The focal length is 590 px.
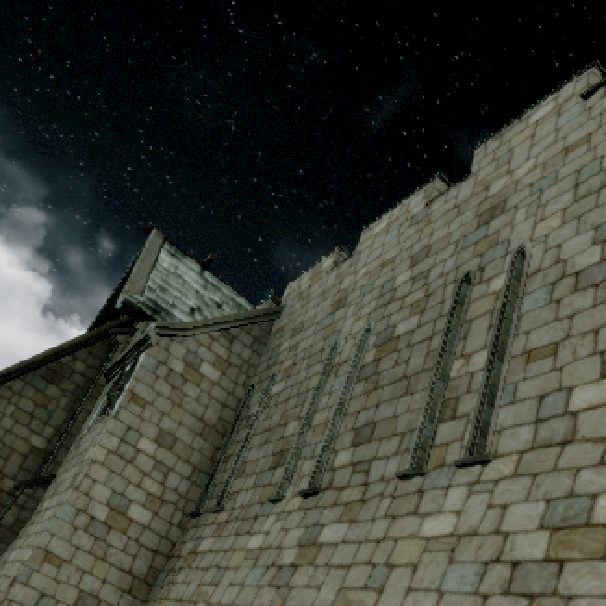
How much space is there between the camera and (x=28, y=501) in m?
13.7

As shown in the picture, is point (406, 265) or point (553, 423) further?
point (406, 265)

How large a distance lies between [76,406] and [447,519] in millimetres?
12475

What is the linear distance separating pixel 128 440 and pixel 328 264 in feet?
21.8

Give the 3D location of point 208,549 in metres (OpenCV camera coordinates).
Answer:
(-1.78, 4.67, 10.43)

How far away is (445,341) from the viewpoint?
9.12 m

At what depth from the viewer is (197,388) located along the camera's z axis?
13927 mm

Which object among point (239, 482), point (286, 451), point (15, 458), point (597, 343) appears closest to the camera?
point (597, 343)

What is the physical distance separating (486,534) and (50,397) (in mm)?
13213

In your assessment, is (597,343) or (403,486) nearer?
(597,343)

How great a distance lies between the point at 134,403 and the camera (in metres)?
12.8

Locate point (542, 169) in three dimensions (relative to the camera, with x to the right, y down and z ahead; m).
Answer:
(3.59, -1.90, 10.14)

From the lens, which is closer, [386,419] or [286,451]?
[386,419]

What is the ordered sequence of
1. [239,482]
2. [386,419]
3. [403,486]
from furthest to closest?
[239,482] → [386,419] → [403,486]

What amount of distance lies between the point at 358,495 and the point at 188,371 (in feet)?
22.5

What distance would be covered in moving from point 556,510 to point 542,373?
1965mm

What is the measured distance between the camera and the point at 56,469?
47.4 feet

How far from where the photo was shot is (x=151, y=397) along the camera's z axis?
13123 mm

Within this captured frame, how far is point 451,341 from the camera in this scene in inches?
360

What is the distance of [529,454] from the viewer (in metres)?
6.43

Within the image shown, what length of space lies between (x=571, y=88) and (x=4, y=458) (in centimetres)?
1457

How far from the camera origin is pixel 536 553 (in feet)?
17.3

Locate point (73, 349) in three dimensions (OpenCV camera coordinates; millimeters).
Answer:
(-6550, 1358, 16267)
